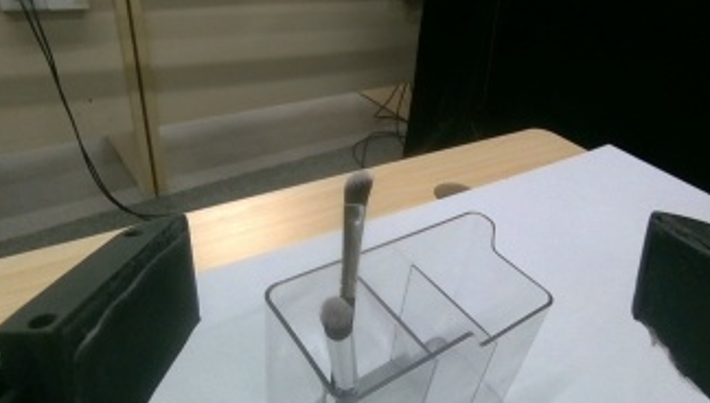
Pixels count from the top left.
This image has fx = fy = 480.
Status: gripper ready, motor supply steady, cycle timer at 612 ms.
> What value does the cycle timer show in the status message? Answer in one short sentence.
The cycle timer shows 612 ms.
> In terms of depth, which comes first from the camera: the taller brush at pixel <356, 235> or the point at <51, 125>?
The taller brush at pixel <356, 235> is in front.
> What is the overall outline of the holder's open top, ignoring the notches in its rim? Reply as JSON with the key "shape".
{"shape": "rectangle with rounded corners"}
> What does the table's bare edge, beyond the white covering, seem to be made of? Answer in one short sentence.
It seems to be made of light-coloured wood or a wood-look laminate.
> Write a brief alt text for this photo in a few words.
Two brushes in a clear divided holder
